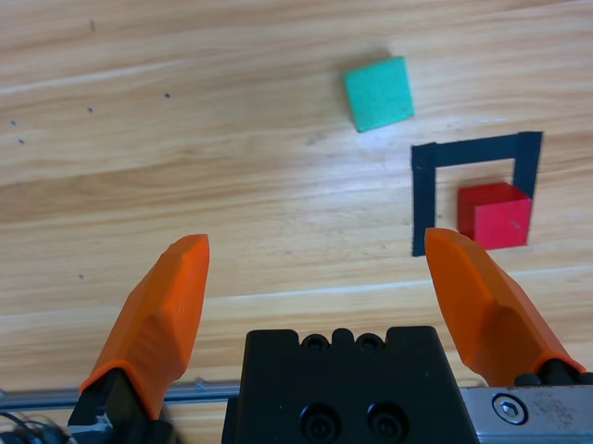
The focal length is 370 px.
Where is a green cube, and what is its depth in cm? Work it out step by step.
Location: (377, 87)
Opposite edges: (372, 64), (388, 124)
Apparent size = √((388 - 372)² + (124 - 64)²) = 62 px
True size ≈ 4.0 cm
Distance from the camera = focal length × true size / apparent size = 370 × 4.0 / 62 = 23.9 cm
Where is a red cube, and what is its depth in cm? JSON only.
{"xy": [493, 210], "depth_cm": 27.1}
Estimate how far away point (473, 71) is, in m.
0.270
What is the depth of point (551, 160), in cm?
29.3
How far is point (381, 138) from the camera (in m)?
0.294
